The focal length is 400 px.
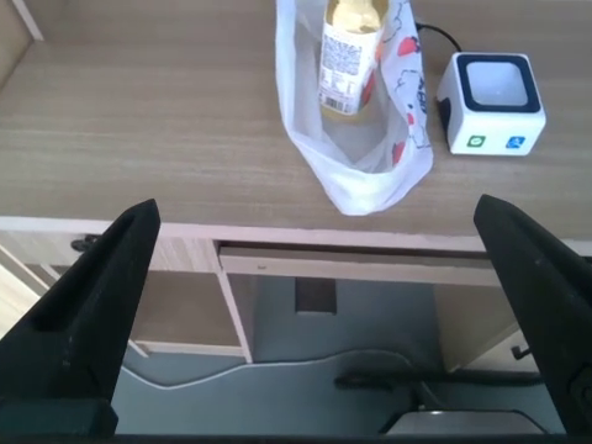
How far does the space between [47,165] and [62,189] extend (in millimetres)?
47

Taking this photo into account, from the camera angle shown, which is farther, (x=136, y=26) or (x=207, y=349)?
(x=207, y=349)

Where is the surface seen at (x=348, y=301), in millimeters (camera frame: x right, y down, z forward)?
(152, 233, 1190)

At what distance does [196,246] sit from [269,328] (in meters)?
0.674

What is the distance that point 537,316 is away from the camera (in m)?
0.101

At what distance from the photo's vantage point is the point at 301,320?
115.4 centimetres

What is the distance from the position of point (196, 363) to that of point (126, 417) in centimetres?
21.2

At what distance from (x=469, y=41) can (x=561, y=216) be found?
0.340 metres

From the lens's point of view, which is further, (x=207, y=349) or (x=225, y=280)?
(x=207, y=349)

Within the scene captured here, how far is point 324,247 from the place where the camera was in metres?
0.552

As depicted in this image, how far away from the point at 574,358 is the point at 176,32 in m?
0.705

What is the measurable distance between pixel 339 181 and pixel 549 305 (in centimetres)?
31.4

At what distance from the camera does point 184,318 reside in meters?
1.017

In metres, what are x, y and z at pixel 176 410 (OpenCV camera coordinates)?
(-0.300, 0.477, 1.012)

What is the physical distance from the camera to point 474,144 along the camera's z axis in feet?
1.654

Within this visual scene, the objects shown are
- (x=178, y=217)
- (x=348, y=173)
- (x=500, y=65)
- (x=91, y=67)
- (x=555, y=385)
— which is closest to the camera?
(x=555, y=385)

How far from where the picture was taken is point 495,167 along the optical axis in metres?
0.513

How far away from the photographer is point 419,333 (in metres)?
1.146

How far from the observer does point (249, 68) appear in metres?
0.608

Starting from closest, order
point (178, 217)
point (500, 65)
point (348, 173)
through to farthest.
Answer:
point (348, 173) → point (178, 217) → point (500, 65)

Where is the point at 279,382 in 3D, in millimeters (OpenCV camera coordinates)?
(-43, 422, 1059)

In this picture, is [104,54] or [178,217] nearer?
[178,217]

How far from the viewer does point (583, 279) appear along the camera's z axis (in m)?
0.095
